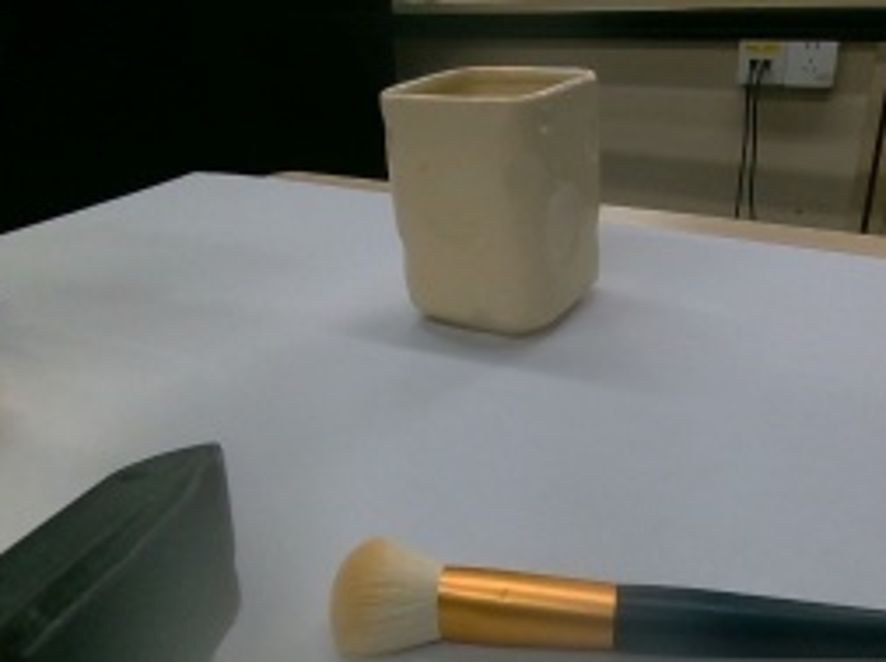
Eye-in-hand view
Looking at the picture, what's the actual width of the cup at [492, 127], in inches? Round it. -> around 4 in
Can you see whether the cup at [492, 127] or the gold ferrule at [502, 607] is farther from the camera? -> the cup
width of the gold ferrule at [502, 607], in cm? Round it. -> around 2 cm
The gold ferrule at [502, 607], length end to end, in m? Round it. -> around 0.04 m
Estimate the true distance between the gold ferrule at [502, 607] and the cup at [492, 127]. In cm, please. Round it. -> around 20 cm
